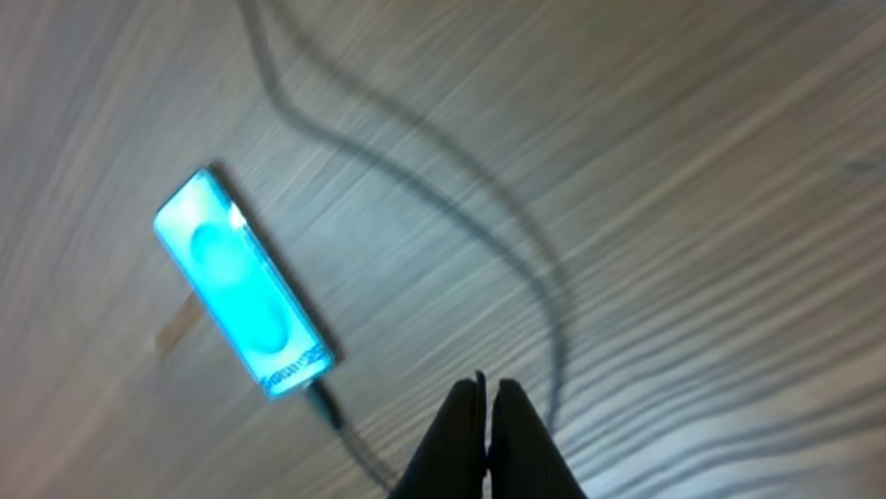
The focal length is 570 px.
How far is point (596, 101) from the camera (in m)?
0.25
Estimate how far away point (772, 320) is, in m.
0.25
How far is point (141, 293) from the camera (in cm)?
40.8
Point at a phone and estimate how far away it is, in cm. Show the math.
Pixel: (201, 226)
Edge pixels: (177, 191), (307, 382)
Span in pixels = sqrt((307 - 177)^2 + (382 - 191)^2) = 231 px
Real span: about 14.6 cm
Depth = focal length * real span / span in pixels = 570 * 14.6 / 231 = 36.0 cm
